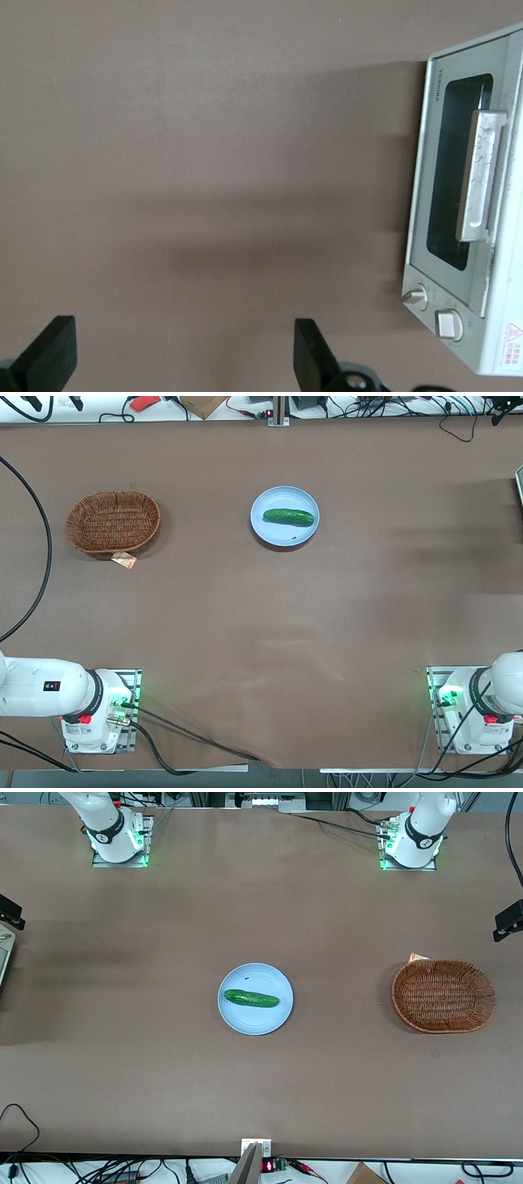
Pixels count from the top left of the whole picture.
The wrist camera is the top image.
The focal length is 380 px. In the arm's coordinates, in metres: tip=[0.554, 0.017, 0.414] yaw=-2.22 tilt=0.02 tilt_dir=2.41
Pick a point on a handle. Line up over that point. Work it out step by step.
Handle: at (480, 175)
Spot straight below the gripper: (211, 184)
Error right in the image ≈ 0.275 m
Error up in the image ≈ 0.031 m
Image right, in the arm's axes = (cos(yaw), sin(yaw)) = (cos(-2.22), sin(-2.22)) = (-0.605, -0.797)
Image up, in the arm's axes = (-sin(yaw), cos(yaw)) = (0.797, -0.605)
Move = error right × image right + error up × image up = 0.275 × (-0.605, -0.797) + 0.031 × (0.797, -0.605) = (-0.142, -0.238) m
Goal = tip + move = (0.554, 0.017) + (-0.142, -0.238) = (0.412, -0.221) m
Length of the move = √((-0.142)² + (-0.238)²) = 0.277 m
Lined up already (within 0.02 m)? 0.277 ≥ 0.02, so no
